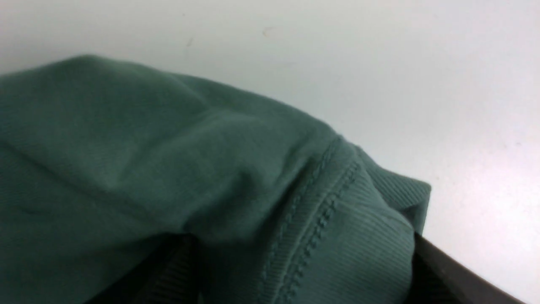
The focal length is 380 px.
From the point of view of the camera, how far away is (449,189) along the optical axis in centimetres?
11.9

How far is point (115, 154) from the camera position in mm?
101

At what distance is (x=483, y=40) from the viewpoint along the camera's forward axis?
0.383 feet

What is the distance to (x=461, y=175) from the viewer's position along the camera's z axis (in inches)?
4.68

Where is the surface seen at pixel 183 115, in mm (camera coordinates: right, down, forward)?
(-26, -12, 105)

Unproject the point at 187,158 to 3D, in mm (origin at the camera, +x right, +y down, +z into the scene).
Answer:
(-24, 0, 100)

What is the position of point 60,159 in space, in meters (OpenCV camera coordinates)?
(-0.057, 0.000, 0.100)

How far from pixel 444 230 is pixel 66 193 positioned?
0.364 ft

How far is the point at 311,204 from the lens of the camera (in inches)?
3.58

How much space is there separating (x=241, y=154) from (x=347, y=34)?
52 mm

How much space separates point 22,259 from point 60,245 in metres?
0.01

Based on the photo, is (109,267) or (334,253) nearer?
(334,253)

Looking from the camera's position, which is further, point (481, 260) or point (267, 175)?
point (481, 260)

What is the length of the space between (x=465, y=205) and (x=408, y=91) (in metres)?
0.04

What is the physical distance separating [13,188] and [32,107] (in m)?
0.02

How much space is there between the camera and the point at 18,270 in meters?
0.11

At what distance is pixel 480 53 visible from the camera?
0.12m

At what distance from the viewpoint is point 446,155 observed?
119mm

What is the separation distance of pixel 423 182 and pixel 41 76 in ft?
0.37

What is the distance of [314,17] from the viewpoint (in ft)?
0.39
